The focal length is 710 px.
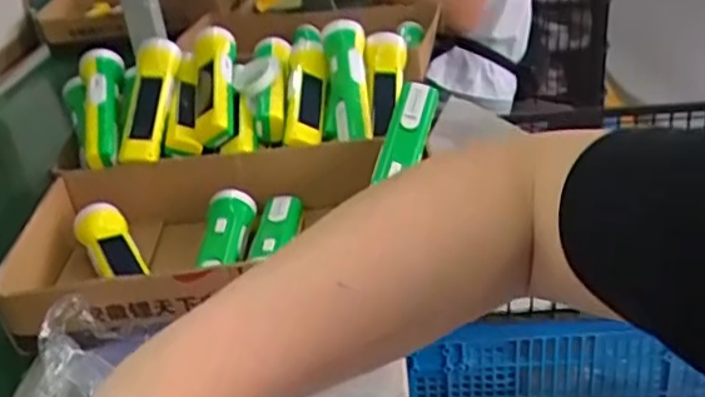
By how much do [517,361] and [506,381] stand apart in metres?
0.039

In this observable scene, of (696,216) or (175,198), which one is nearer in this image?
(696,216)

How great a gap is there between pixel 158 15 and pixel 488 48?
0.682 meters

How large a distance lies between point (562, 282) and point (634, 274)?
0.148 feet

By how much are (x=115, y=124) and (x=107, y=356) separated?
0.342 metres

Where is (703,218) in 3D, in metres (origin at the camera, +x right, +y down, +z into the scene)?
(0.133, 0.008, 0.270)

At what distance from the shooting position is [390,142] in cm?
74.2

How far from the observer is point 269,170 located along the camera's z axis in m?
0.788

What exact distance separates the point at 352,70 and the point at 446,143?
0.439 meters

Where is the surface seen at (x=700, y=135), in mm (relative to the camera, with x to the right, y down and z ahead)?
(142, -26, 291)

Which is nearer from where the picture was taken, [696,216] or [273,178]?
[696,216]

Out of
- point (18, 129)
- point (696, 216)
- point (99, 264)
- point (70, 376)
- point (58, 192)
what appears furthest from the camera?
point (18, 129)

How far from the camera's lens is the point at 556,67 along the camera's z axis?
194.3 centimetres

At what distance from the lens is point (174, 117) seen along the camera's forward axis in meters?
0.816

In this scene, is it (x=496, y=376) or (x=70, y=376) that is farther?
(x=496, y=376)

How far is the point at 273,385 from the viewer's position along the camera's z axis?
0.806 ft

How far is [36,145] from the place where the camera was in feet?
4.995

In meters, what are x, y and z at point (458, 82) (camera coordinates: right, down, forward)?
(0.217, -0.237, 1.447)

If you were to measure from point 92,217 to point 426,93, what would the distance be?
1.231ft

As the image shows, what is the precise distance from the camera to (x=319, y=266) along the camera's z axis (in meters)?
0.270

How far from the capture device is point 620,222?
0.969ft

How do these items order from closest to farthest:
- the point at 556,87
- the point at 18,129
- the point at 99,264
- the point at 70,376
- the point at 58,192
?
the point at 70,376 < the point at 99,264 < the point at 58,192 < the point at 18,129 < the point at 556,87

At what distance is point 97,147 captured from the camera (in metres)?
0.781
